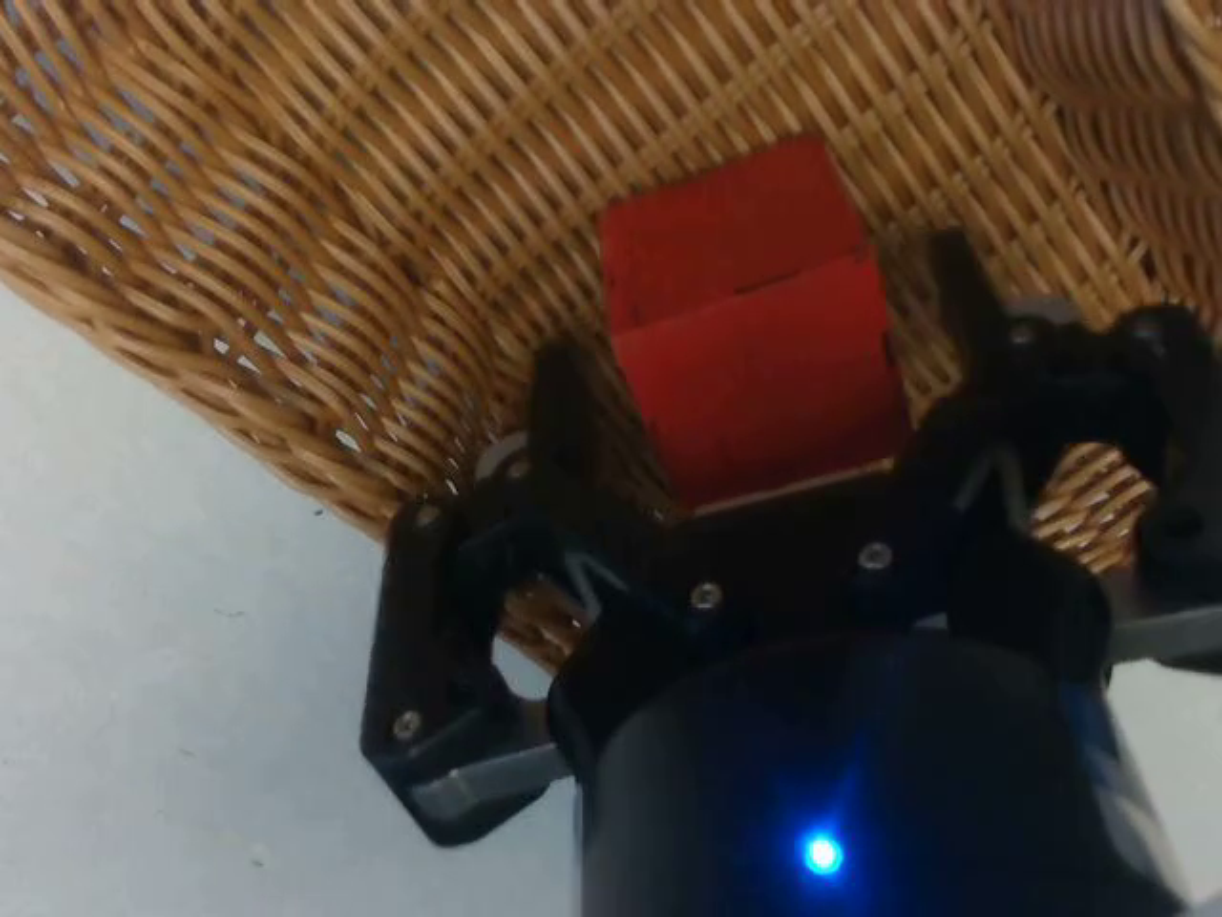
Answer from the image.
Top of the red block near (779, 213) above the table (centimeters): 6
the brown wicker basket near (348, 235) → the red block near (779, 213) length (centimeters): 9
